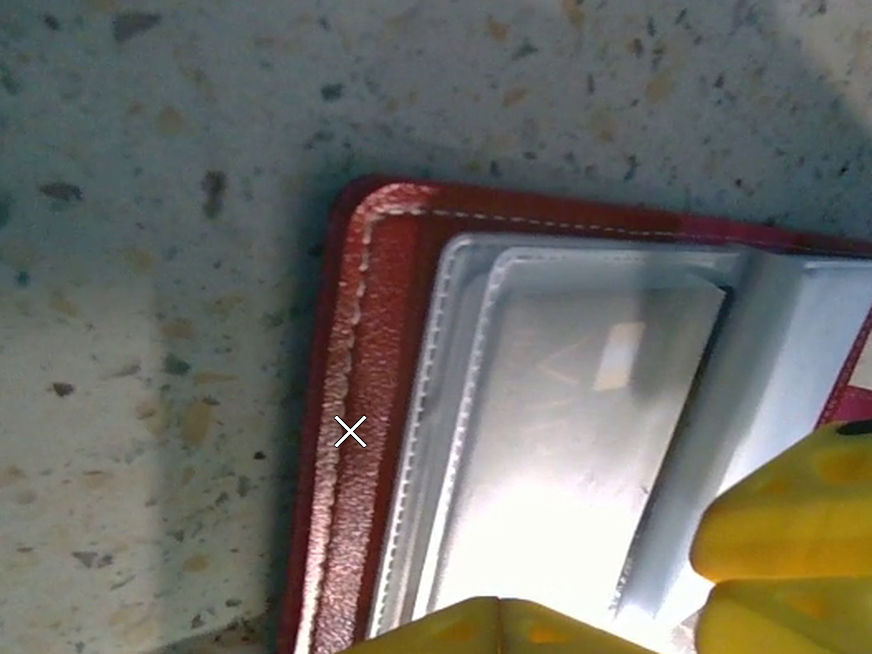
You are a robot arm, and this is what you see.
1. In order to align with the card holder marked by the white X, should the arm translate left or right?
Left, judging by the image.
